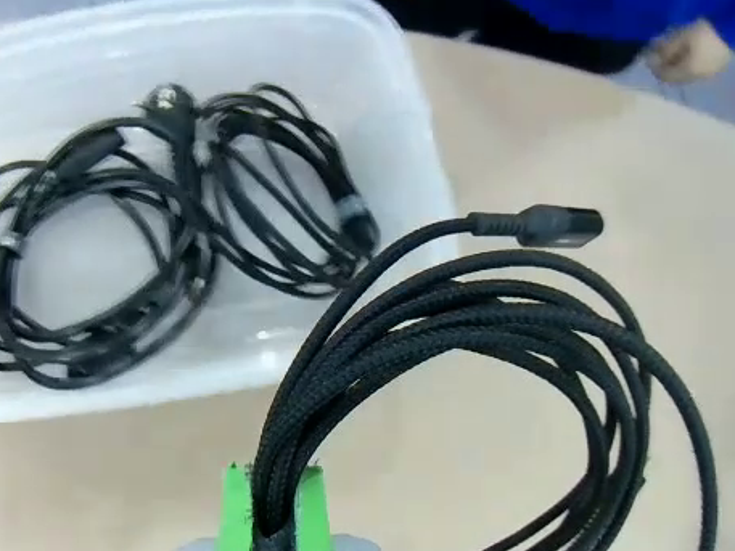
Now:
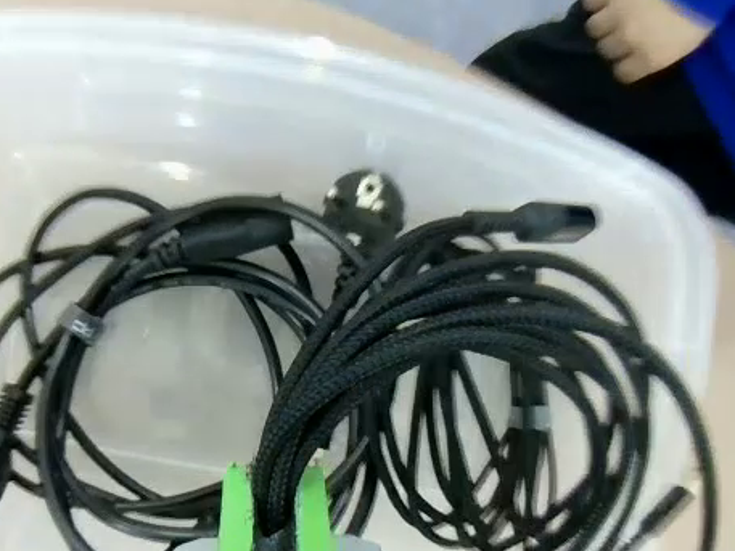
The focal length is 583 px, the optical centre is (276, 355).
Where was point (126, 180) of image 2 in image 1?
[18, 154]
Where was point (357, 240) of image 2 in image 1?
[167, 126]
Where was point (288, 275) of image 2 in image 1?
[139, 173]
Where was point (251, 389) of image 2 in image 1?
[140, 258]
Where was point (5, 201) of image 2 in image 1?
out of view
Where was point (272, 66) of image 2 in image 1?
[65, 35]
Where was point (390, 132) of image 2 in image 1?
[153, 50]
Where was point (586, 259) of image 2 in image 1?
[340, 84]
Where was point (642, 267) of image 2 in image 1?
[361, 60]
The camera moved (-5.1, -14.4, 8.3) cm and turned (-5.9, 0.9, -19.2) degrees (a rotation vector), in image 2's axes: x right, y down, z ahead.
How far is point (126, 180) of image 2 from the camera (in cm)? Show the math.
In image 1: (18, 154)
Lens distortion: too large to triangulate
Estimated depth ≈ 25.7 cm
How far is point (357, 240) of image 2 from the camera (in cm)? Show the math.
In image 1: (167, 126)
Lens distortion: too large to triangulate
Estimated depth ≈ 24.0 cm
